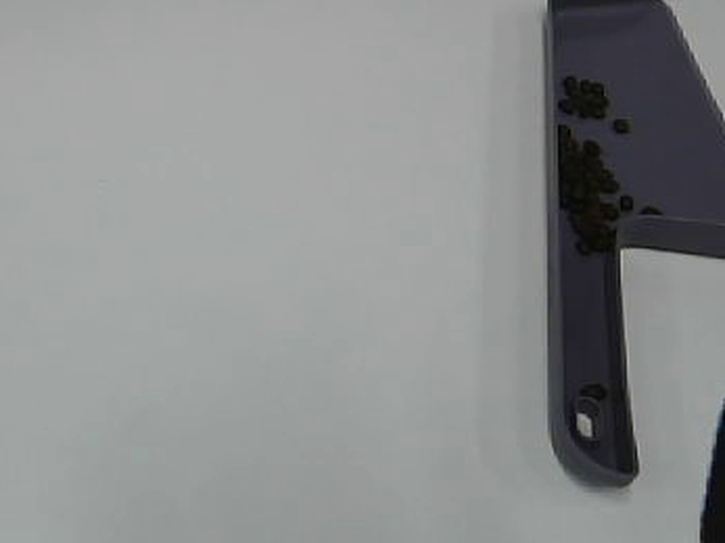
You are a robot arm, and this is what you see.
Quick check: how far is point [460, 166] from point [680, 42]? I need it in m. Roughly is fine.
Straight line: 0.18 m.
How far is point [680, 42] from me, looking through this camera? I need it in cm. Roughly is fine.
Roughly 62 cm from the viewpoint.
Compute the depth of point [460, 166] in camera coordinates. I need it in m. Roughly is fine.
I'd estimate 0.54 m.
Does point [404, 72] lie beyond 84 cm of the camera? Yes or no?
no
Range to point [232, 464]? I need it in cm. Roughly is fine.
Approximately 42 cm.
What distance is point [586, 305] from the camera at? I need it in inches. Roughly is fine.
Its depth is about 19 in.
